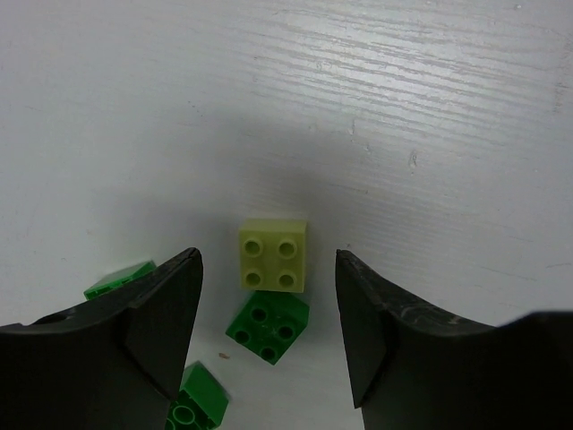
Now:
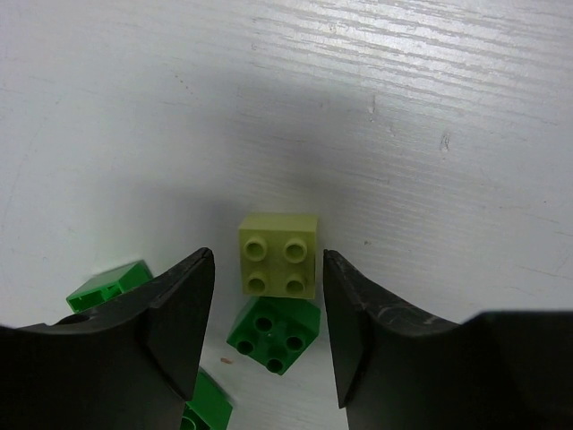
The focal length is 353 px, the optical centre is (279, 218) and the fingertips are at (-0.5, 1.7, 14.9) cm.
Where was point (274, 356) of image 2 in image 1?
[267, 345]
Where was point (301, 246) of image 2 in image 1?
[292, 245]
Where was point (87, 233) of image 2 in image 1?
[103, 237]
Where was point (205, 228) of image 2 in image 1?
[207, 232]
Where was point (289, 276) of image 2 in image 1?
[281, 271]
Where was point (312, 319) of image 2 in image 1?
[301, 310]
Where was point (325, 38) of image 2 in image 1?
[313, 74]
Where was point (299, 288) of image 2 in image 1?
[290, 281]
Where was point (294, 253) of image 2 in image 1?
[286, 250]
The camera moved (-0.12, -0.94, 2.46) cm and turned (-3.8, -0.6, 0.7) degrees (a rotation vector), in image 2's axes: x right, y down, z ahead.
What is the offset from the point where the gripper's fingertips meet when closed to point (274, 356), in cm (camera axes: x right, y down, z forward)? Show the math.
Same point in image 1: (267, 345)
Lens distortion: small
Without the rotation = (267, 345) rotated by (3.8, 0.6, -0.7) degrees = (272, 319)
Shift in y = 319 - 356 = -37 px
Pixels from centre = 319 - 218 = 101 px
Depth = (focal length * move down - pixels from centre * move ahead) / shift = (353 * (-0.94) - 101 * 2.46) / (-37) = (-331.82 - 248.46) / (-37) = -580.28 / (-37) = 15.7 cm
Right of the camera = (x - centre x) * depth / focal length = (274 - 279) * 15.7 / 353 = -0.2 cm
Down from the camera = (y - centre y) * depth / focal length = (356 - 218) * 15.7 / 353 = 6.1 cm
From the fingertips = (right, down, depth) - fingertips = (-0.2, 6.1, 15.7) - (-0.5, 1.7, 14.9) = (0.3, 4.4, 0.8) cm
Would closing now pinch that exact spot? no
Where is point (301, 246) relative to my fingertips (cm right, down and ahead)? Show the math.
Same point in image 1: (292, 245)
Lens distortion: small
Without the rotation = (292, 245) rotated by (3.8, 0.6, -0.7) degrees = (296, 221)
Shift in y = 221 - 246 = -25 px
Pixels from centre = 221 - 218 = 3 px
Depth = (focal length * move down - pixels from centre * move ahead) / shift = (353 * (-0.94) - 3 * 2.46) / (-25) = (-331.82 - 7.38) / (-25) = -339.2 / (-25) = 13.6 cm
Right of the camera = (x - centre x) * depth / focal length = (301 - 279) * 13.6 / 353 = 0.8 cm
Down from the camera = (y - centre y) * depth / focal length = (246 - 218) * 13.6 / 353 = 1.1 cm
From the fingertips = (right, down, depth) - fingertips = (0.8, 1.1, 13.6) - (-0.5, 1.7, 14.9) = (1.3, -0.6, -1.3) cm
Would closing now pinch that exact spot? maybe
